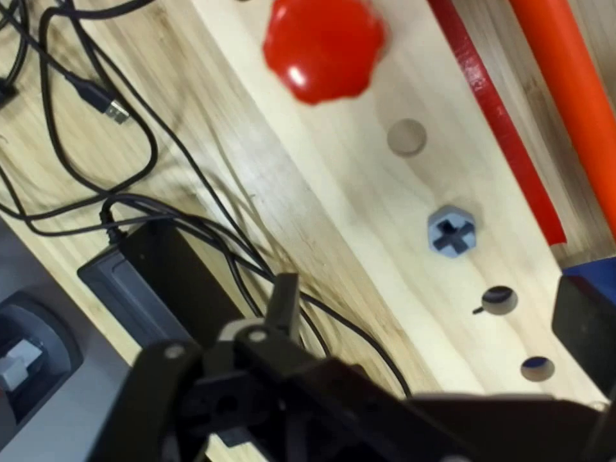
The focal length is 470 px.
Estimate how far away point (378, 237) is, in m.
0.189
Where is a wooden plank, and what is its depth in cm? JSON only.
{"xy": [380, 199], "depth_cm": 18.2}
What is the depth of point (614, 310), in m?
0.131
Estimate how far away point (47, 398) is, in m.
0.502
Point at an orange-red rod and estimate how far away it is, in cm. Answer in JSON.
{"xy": [602, 143], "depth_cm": 21.0}
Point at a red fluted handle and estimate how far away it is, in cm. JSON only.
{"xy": [323, 51], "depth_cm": 8.8}
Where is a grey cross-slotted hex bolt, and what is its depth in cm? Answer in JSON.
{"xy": [452, 231], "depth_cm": 17.7}
